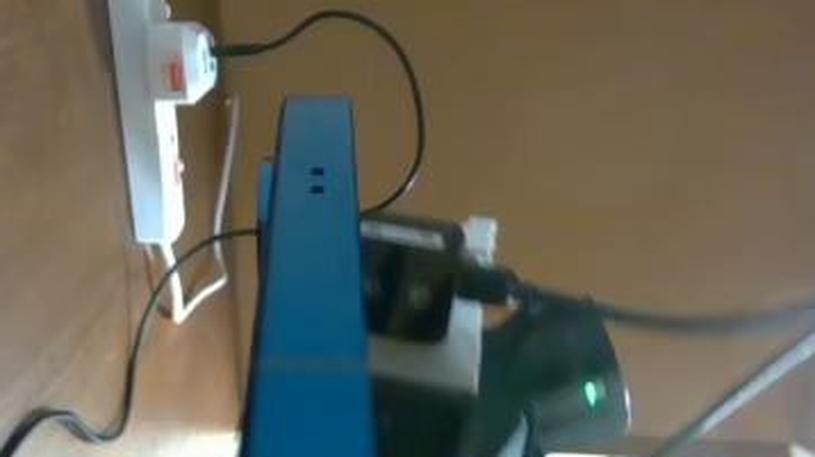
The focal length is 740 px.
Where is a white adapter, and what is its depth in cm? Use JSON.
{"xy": [165, 48], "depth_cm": 46.5}
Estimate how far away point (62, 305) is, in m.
0.399
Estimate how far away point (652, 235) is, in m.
0.904
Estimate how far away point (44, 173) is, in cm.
37.5
